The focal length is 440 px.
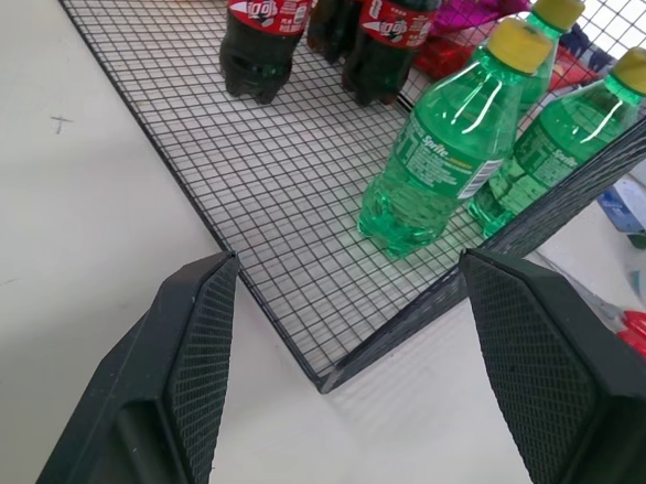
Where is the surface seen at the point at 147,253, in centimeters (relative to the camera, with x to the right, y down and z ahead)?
(-10.3, 0.7, 25.0)

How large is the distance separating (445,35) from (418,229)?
0.304m

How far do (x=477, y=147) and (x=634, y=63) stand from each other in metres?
0.119

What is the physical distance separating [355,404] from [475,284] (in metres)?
0.167

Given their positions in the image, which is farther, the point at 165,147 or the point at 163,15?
the point at 163,15

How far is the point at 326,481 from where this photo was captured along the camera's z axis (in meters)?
0.213

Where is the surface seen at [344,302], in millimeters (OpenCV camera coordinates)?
(14, 39, 283)

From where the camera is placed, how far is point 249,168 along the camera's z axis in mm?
323

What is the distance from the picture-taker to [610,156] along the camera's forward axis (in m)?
0.153

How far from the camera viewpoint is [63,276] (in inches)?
8.82

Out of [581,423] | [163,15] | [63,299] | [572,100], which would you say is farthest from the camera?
[163,15]

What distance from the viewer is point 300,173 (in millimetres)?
342

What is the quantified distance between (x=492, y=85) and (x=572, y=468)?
20.4cm

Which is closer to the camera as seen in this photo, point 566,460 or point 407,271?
point 566,460

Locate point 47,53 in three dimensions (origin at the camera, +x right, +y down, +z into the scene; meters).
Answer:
(-0.211, -0.145, 0.323)

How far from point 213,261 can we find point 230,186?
0.730ft

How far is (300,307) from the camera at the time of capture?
10.53 inches

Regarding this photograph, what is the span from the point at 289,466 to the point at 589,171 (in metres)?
0.183

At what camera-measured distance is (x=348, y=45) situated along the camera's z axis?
43.0cm

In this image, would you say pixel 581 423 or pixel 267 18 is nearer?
pixel 581 423

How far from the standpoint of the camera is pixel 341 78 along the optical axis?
448 mm

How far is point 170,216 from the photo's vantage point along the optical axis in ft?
0.892

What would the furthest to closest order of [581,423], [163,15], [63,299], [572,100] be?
1. [163,15]
2. [572,100]
3. [63,299]
4. [581,423]
